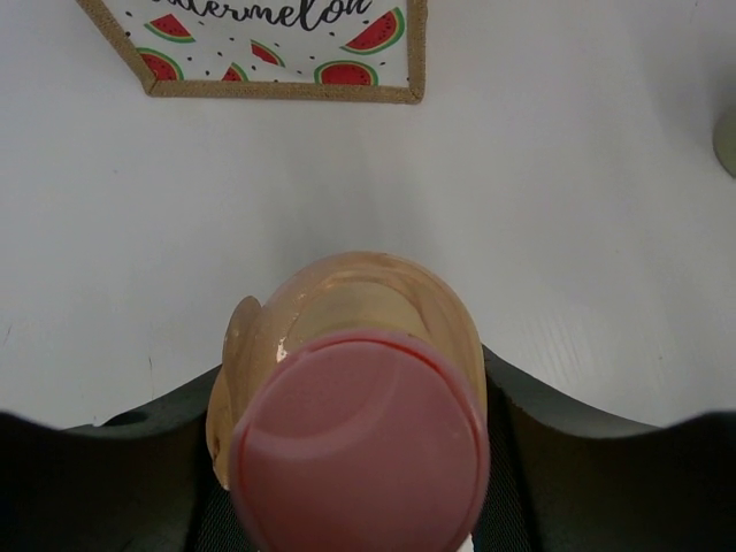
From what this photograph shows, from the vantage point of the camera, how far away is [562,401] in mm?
84

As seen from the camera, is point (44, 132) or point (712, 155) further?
point (44, 132)

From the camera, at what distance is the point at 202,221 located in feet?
1.086

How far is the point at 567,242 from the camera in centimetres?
31.4

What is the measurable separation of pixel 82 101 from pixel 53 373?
0.686 ft

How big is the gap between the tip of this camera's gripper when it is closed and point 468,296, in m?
0.179

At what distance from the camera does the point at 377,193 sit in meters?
0.326

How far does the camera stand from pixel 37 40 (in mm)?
357

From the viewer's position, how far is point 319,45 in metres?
0.284

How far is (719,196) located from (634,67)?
111mm

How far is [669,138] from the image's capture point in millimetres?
319

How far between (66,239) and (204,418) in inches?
13.12

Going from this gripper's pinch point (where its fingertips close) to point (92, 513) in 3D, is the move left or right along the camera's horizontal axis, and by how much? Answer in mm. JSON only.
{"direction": "left", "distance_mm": 28}

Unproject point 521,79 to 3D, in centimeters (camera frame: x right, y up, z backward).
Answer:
(11.1, 14.8, -33.0)

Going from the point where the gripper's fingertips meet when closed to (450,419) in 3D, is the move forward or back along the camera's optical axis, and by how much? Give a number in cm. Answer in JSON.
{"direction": "back", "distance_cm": 8.3}

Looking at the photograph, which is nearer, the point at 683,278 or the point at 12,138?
the point at 683,278

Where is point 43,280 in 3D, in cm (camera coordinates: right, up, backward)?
(-24.6, 0.0, -33.3)

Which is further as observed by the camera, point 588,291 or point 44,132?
point 44,132

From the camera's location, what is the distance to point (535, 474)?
0.214ft

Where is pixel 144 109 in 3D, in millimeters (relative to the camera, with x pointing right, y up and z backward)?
(-176, 131, -345)

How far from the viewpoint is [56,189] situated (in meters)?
0.341

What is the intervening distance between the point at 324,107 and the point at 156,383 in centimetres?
23.6

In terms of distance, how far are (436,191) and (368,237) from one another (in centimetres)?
5.9

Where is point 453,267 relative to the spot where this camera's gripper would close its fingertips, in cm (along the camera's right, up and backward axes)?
(5.9, 2.6, -16.8)

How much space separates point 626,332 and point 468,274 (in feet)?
0.373
